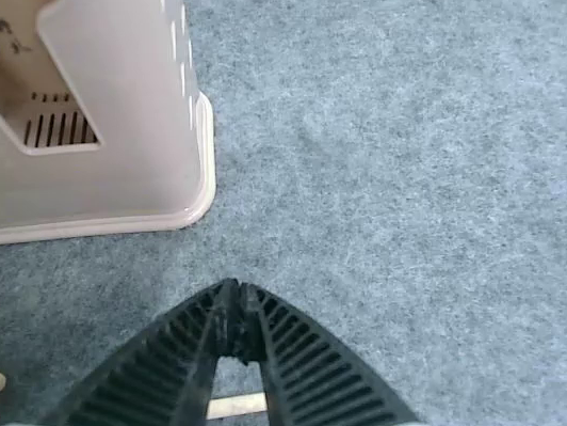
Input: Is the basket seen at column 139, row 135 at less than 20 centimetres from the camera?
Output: yes
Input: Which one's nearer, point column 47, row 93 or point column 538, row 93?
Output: point column 47, row 93
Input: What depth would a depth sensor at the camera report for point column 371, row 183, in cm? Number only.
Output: 20
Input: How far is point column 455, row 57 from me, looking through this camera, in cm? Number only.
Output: 23
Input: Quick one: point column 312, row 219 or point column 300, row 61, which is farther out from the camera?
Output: point column 300, row 61
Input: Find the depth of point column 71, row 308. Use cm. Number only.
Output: 17
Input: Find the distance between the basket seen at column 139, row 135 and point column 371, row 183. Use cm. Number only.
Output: 10
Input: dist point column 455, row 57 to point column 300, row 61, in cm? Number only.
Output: 8
